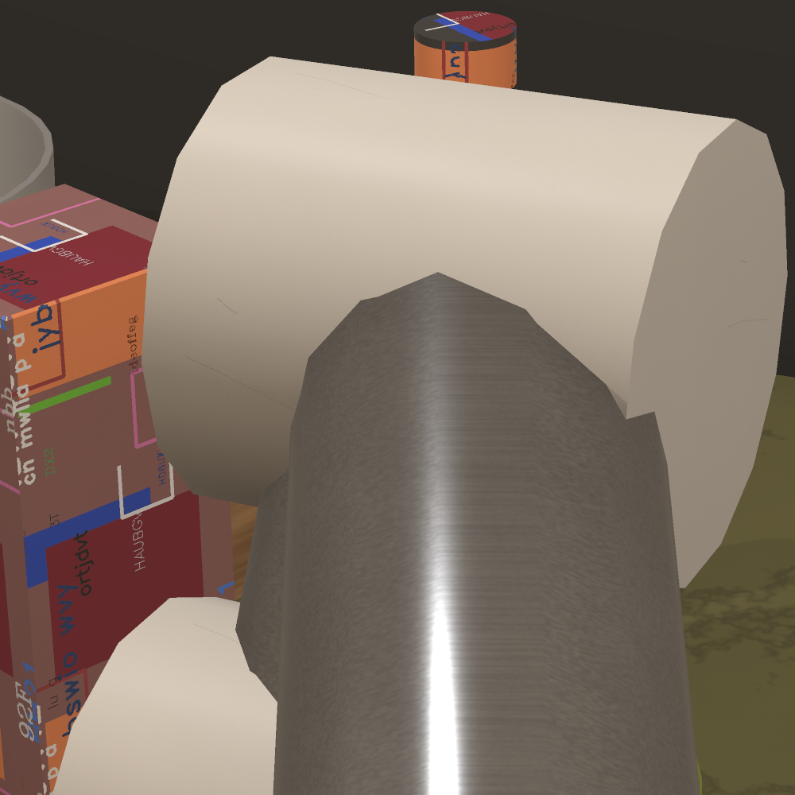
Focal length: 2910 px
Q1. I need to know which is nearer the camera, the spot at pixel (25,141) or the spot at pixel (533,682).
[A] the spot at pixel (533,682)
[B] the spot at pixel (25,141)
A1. [A] the spot at pixel (533,682)

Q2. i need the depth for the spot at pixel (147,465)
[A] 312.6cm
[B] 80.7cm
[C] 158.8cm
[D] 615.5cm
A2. [B] 80.7cm

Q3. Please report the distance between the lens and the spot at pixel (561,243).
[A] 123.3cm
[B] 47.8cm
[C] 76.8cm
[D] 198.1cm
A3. [B] 47.8cm

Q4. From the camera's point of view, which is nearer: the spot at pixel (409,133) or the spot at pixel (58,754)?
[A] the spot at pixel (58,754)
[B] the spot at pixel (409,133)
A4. [B] the spot at pixel (409,133)

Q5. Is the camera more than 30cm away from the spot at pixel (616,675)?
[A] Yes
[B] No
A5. [A] Yes

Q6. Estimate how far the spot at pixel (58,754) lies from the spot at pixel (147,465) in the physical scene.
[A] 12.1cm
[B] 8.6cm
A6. [B] 8.6cm

